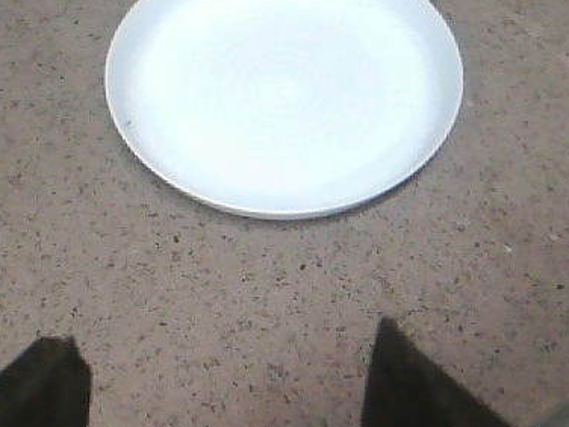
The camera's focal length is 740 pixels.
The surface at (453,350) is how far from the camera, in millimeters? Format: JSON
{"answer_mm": 327}
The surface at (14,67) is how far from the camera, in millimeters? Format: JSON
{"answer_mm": 404}
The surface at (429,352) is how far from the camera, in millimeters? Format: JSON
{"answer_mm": 326}
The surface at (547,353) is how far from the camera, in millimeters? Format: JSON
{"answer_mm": 329}
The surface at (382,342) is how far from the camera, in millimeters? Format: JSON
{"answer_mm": 121}
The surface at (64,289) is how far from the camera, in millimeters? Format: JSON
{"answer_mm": 334}
